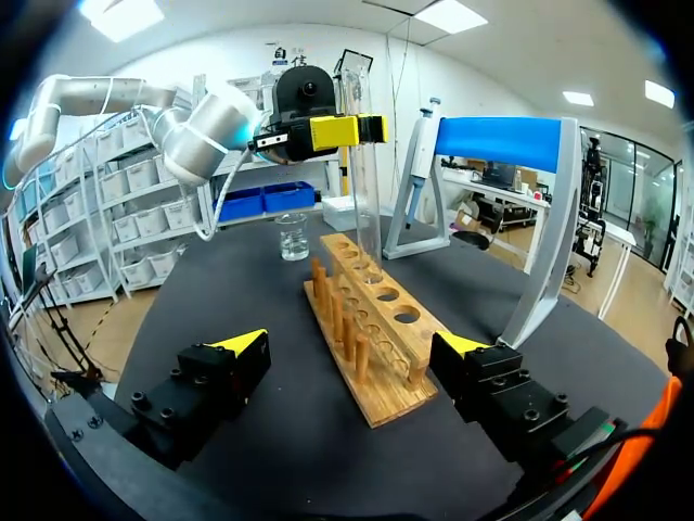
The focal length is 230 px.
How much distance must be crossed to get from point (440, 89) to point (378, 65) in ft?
3.244

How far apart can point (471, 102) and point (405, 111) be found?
1.367 metres

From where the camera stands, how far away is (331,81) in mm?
208

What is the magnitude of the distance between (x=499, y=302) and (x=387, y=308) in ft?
0.758

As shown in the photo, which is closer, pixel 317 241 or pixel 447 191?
pixel 317 241

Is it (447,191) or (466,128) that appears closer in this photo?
(466,128)

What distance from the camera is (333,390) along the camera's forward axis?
19.3 cm

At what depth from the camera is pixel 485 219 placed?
2.892 metres

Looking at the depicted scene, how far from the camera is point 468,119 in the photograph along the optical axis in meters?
0.263

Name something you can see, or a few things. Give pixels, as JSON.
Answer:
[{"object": "glass beaker", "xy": [291, 236]}]

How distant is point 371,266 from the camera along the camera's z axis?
0.695 feet

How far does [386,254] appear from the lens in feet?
1.450

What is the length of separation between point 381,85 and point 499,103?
2.520 meters

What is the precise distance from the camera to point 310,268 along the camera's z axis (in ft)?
1.376

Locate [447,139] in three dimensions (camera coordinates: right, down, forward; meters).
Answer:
(0.151, -0.180, 0.306)

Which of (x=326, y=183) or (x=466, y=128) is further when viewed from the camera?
(x=326, y=183)

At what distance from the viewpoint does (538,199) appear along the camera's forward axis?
4.155 feet

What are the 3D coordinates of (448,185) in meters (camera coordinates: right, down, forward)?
(1.378, -0.980, 2.955)
